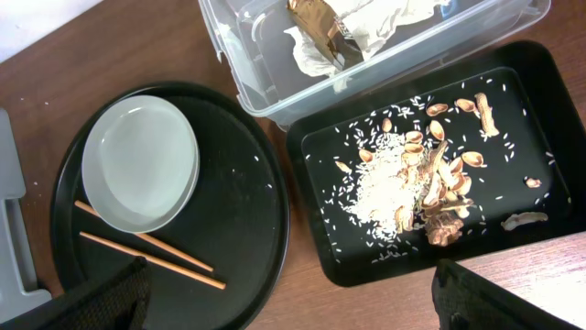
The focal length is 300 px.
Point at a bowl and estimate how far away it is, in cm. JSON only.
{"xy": [141, 152], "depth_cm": 42.3}
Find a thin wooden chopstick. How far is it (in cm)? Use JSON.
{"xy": [108, 243], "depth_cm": 42.3}
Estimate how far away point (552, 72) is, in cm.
28.0
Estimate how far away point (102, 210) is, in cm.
41.2
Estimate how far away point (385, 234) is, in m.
0.335
